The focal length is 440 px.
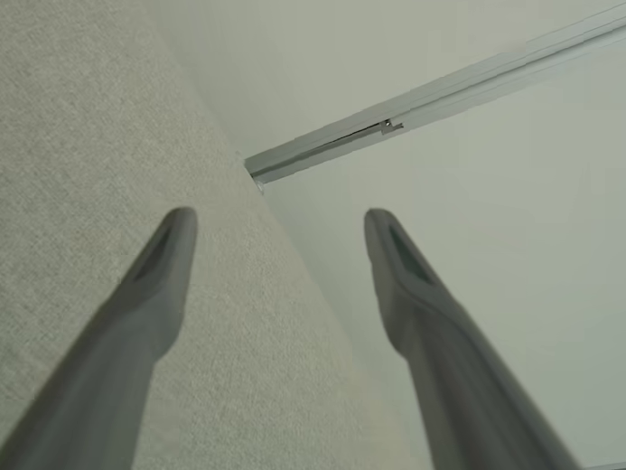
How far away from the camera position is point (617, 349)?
922mm

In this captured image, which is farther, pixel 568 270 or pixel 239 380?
pixel 568 270

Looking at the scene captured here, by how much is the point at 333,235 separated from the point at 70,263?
2.156 ft

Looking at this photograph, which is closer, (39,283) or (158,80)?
(39,283)

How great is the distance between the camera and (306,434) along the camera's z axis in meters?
0.349

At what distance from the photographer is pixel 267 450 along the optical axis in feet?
0.967

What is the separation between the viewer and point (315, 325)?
43.5 centimetres

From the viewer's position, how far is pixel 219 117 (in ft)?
2.284

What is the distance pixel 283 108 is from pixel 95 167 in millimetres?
491

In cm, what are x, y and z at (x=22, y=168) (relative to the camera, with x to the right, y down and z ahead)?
(-12.8, -2.9, 18.6)

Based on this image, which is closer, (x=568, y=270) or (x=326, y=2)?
(x=326, y=2)

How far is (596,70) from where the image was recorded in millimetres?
637

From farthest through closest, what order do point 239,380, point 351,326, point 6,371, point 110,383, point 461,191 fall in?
point 351,326, point 461,191, point 239,380, point 6,371, point 110,383

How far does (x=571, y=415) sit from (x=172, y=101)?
1105mm

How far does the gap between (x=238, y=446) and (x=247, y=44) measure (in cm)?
54.5

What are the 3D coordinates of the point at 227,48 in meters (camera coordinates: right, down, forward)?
(-0.128, -0.278, 0.630)

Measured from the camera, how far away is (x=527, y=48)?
2.026ft

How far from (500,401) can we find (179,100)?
330 millimetres

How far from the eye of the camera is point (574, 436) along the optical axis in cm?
106.7

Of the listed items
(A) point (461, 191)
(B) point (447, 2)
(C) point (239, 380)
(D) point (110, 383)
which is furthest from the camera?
(A) point (461, 191)

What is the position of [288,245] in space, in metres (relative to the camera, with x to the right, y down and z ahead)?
(-0.024, 0.010, 0.442)

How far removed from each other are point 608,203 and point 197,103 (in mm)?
713

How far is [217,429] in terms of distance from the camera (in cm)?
25.5
